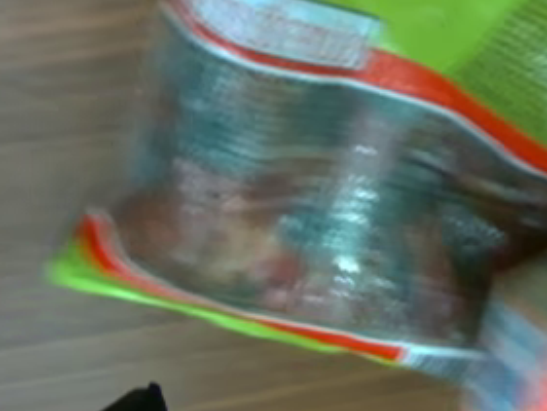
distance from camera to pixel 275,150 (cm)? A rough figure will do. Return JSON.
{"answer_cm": 14}
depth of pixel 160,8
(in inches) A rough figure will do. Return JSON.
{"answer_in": 6}
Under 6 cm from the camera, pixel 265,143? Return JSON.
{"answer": false}
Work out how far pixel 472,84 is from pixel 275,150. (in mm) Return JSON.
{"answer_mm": 46}
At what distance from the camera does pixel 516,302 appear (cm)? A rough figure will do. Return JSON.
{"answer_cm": 15}
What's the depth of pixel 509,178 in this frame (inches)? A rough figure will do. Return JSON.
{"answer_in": 6}
